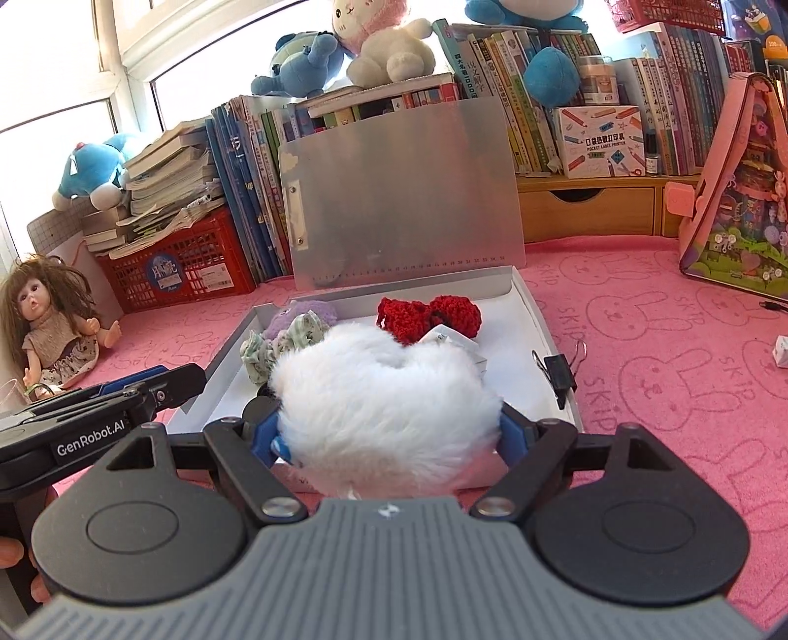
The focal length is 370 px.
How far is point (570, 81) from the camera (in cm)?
35.3
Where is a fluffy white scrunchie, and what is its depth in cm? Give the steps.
Position in the image: (384, 389)
Edge pixels: (280, 410), (500, 412)
Size in pixels = sqrt((500 - 280)^2 + (412 - 410)^2) = 220 px
Physical size: about 7.2 cm
Depth = focal length * physical size / size in pixels = 370 * 7.2 / 220 = 12.1 cm
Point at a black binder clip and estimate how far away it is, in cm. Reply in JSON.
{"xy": [559, 372], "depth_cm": 21.4}
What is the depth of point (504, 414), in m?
0.114
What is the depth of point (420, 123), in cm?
42.0
